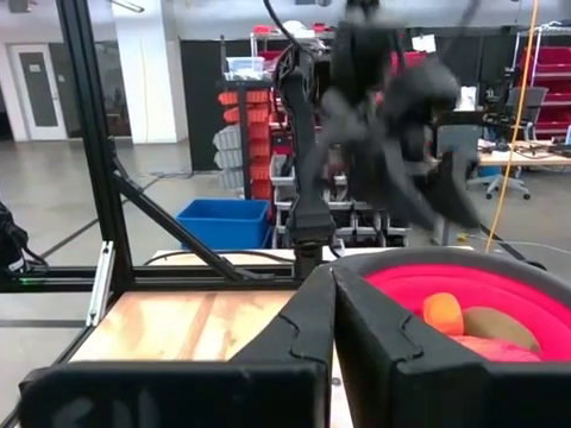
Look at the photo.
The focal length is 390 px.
- the spot at pixel <159, 184> distance from lens: 15 feet
- the spot at pixel <88, 137> depth estimate: 2 feet
- distance from camera to the spot at pixel <478, 142>: 7 feet
- measured depth of the spot at pixel <23, 37>: 17 feet
- distance from camera to the spot at pixel <151, 21>: 17 feet
- 3D dist the spot at pixel <151, 21> to the spot at pixel <478, 142>: 16 feet
- depth at the spot at pixel <32, 310>: 7 feet
- the spot at pixel <384, 168> depth: 1 foot
